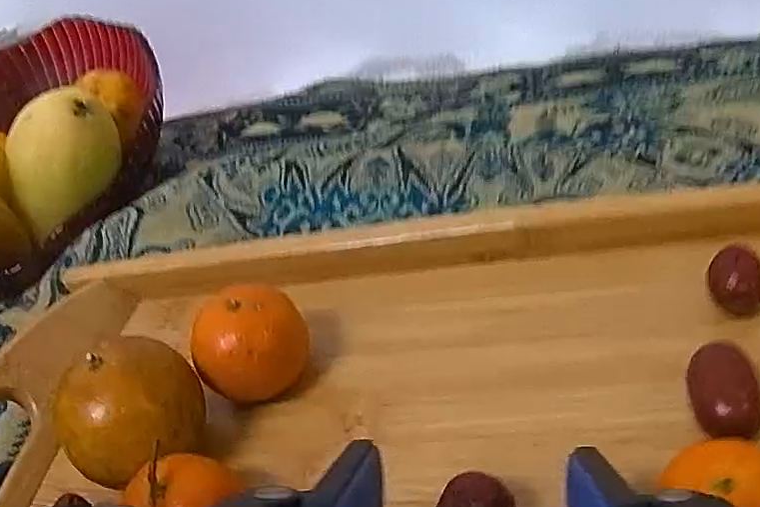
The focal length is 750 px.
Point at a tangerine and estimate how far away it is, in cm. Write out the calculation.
Position in the image: (249, 333)
Endpoints: (249, 284), (249, 403)
Apparent size = 403 - 284 = 119 px
Physical size ≈ 4.1 cm
Depth = focal length · physical size / apparent size = 750 · 4.1 / 119 = 25.8 cm
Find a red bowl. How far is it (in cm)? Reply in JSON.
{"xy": [5, 76], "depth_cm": 48.4}
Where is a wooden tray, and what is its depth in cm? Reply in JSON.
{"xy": [493, 342], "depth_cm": 25.4}
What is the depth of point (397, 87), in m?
0.515
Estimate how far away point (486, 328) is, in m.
0.260
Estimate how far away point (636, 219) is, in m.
0.269
